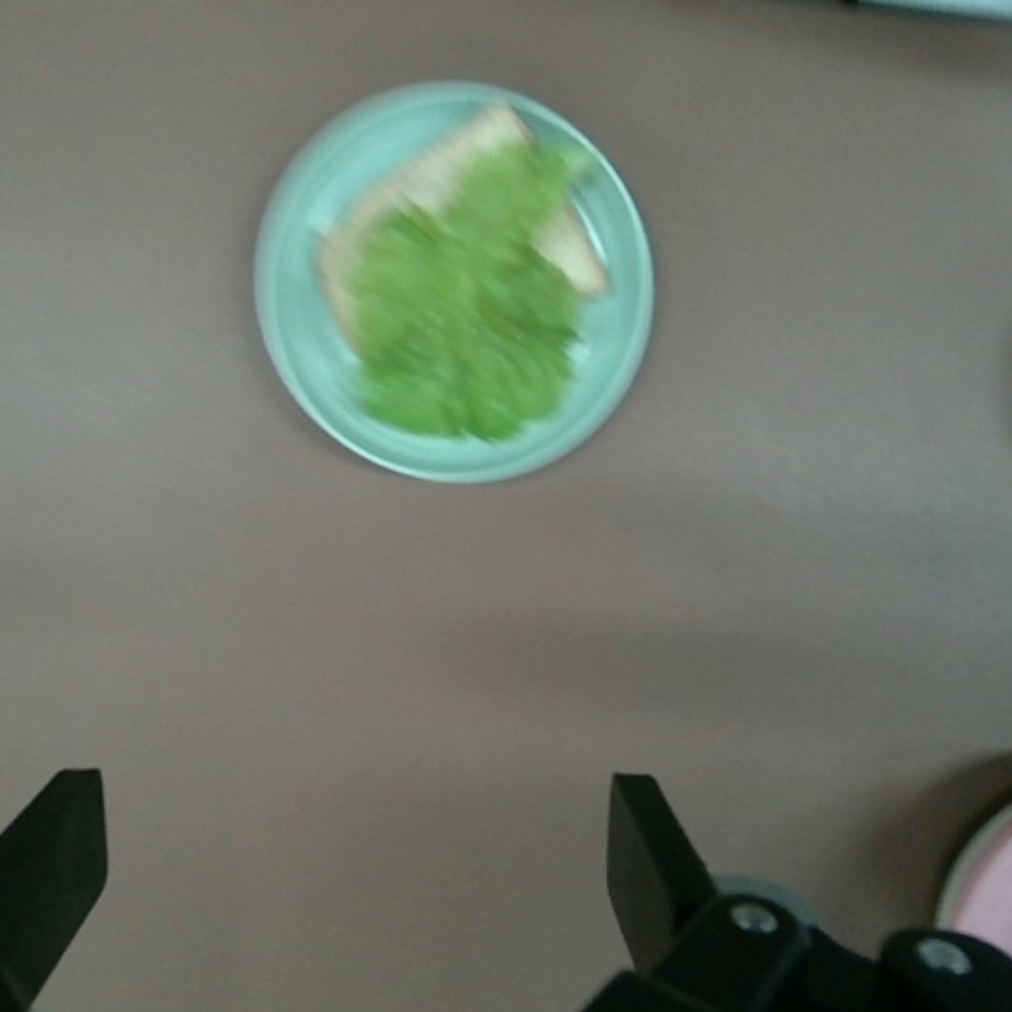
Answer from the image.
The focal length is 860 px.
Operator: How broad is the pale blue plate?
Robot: Approximately 0.203 m.
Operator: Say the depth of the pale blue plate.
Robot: Approximately 0.440 m.
